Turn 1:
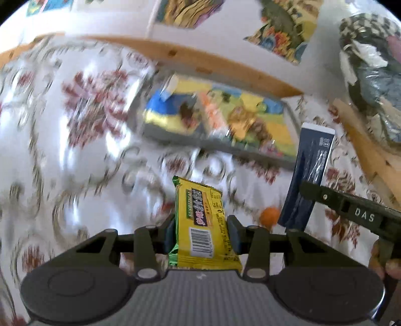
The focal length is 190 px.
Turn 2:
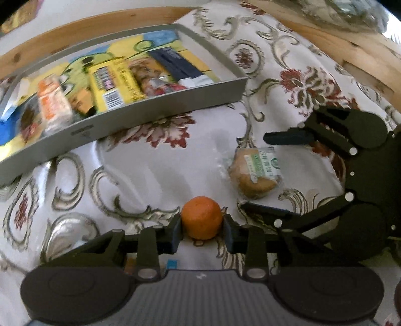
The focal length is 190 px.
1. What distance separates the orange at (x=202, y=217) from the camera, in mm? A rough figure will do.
136 mm
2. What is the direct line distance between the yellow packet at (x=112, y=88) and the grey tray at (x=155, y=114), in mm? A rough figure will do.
60 mm
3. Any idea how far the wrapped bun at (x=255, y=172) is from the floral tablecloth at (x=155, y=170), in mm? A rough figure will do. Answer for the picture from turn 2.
94 mm
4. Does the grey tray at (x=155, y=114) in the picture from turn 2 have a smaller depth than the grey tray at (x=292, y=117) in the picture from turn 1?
yes
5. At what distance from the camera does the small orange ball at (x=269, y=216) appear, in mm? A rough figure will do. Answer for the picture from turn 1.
308 mm
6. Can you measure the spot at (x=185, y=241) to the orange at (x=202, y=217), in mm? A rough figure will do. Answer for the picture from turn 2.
35 mm
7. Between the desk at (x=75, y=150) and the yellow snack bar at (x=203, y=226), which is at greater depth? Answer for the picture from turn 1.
the desk
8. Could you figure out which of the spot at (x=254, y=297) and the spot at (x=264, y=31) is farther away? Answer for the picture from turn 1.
the spot at (x=264, y=31)
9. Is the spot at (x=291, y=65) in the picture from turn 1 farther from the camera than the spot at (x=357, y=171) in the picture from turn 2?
yes
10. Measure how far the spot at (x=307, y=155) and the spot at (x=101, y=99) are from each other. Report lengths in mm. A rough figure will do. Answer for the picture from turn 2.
225 mm
